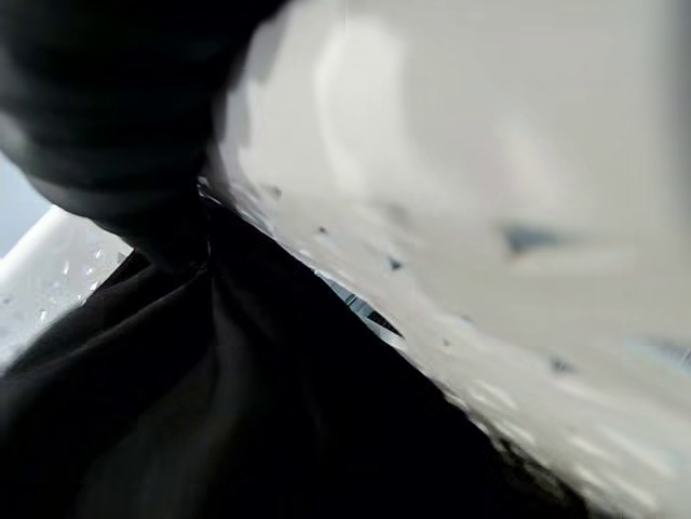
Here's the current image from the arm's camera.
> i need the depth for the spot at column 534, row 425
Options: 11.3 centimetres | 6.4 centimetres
6.4 centimetres
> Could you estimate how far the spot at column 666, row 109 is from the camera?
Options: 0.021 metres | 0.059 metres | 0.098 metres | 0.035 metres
0.021 metres
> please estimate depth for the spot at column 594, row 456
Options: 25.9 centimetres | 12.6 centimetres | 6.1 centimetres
6.1 centimetres
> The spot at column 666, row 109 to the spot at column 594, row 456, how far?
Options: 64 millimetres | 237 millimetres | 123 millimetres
64 millimetres
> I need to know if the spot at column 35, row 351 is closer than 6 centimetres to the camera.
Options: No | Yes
No
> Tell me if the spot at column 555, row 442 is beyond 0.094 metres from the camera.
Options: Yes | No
No
